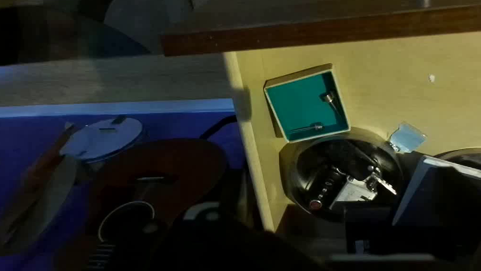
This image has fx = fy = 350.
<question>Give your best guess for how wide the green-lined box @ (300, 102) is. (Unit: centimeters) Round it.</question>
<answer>7 cm</answer>
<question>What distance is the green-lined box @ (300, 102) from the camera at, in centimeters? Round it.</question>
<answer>37 cm</answer>
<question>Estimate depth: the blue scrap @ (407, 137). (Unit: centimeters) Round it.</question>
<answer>37 cm</answer>
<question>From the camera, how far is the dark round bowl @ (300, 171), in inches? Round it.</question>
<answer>17 in</answer>
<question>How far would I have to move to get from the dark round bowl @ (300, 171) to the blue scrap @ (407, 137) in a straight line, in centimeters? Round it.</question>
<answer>13 cm</answer>
